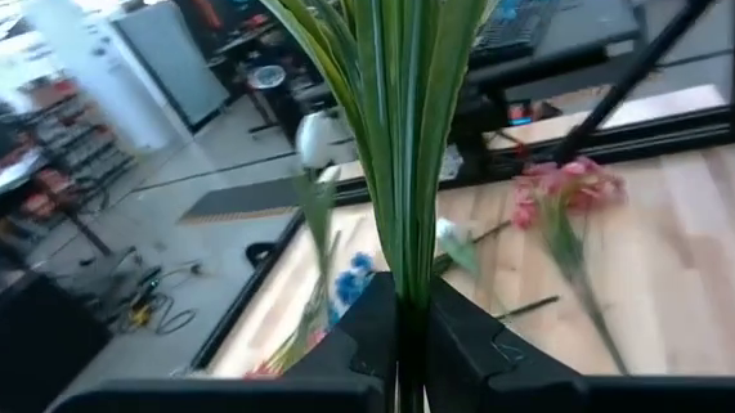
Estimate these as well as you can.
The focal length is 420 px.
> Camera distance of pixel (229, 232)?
302 cm
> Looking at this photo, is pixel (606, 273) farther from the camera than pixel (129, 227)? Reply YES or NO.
NO
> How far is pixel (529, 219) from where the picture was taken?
57 cm
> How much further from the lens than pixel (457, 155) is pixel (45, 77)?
408 cm
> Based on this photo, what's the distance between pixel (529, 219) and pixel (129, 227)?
413 cm
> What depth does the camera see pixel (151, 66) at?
505 cm
